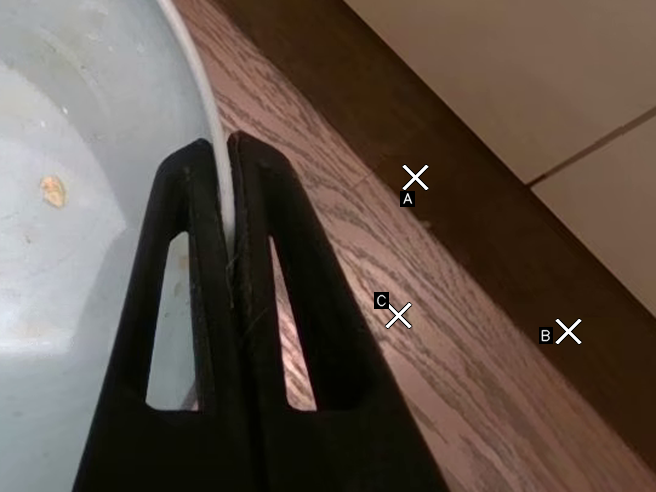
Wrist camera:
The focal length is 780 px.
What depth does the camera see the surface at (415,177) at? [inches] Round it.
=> 31in
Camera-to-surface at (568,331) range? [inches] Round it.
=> 30in
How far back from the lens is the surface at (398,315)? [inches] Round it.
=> 29in
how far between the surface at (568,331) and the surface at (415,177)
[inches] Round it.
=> 8in
